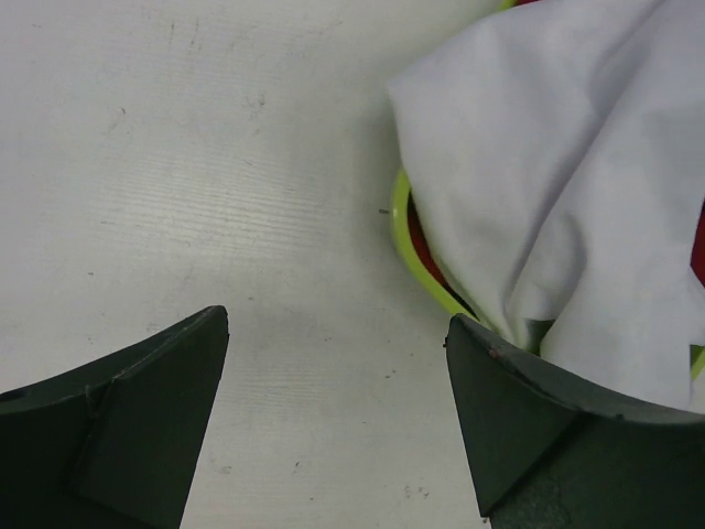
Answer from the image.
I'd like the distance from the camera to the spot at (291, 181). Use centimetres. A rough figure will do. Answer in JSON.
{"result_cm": 33}
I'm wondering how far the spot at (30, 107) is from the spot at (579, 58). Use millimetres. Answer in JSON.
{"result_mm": 345}
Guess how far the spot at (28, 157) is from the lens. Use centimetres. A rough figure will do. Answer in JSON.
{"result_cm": 29}
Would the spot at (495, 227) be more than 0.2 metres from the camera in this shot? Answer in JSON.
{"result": true}
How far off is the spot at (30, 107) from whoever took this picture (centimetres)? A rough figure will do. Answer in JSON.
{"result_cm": 28}
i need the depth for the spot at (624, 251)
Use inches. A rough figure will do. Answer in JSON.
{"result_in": 9}
